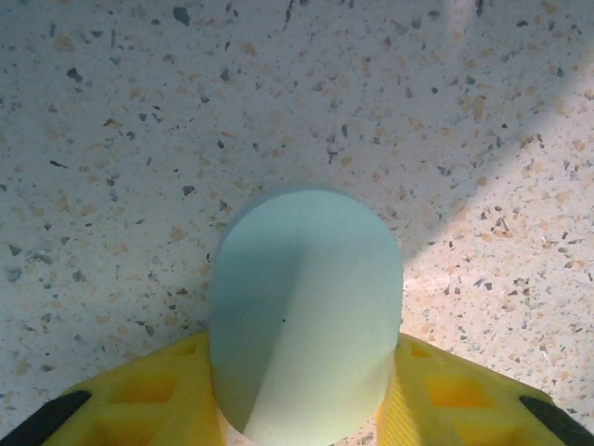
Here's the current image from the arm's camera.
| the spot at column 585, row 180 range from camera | 10.3cm. |
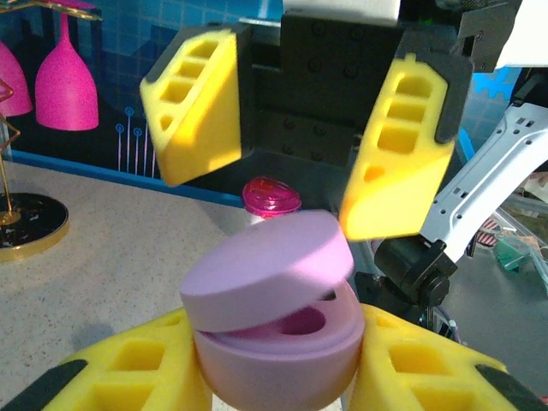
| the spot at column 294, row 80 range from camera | 15.4cm. |
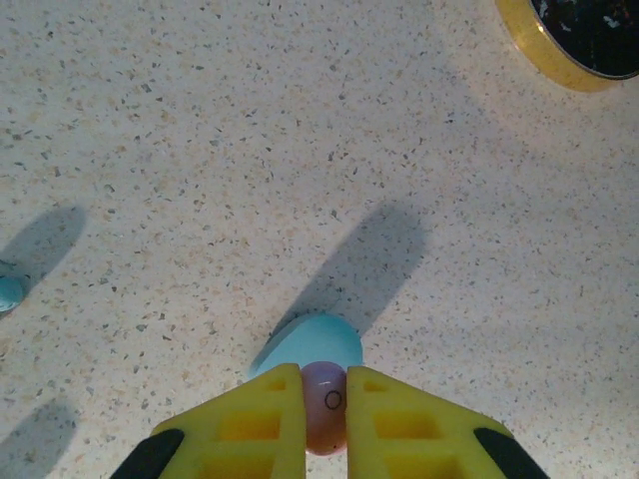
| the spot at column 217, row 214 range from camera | 19.3cm. |
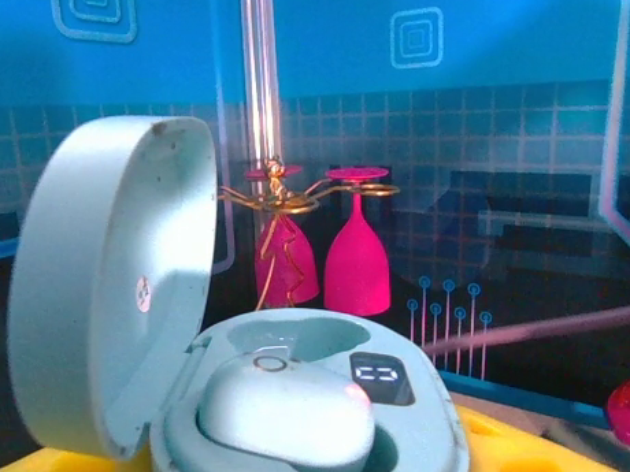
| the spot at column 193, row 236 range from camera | 9.6cm. |
